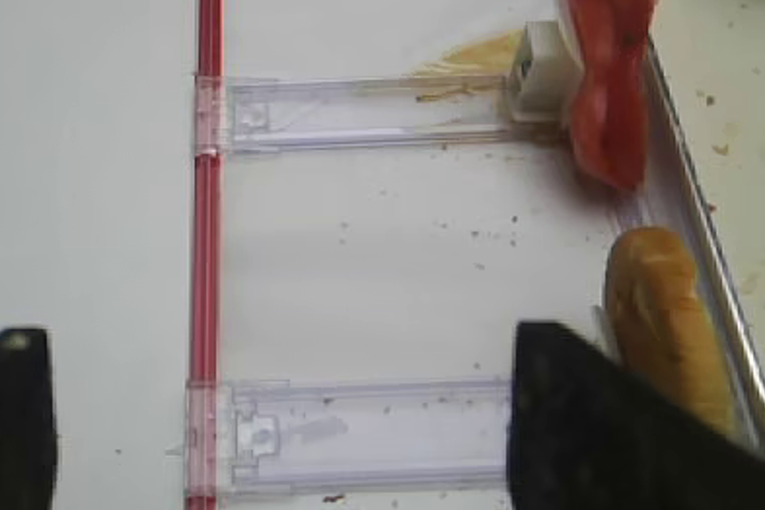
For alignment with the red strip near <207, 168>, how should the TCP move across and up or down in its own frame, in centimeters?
2.6 centimeters left, 6.9 centimeters down
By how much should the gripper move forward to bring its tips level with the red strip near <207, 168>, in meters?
0.257 meters
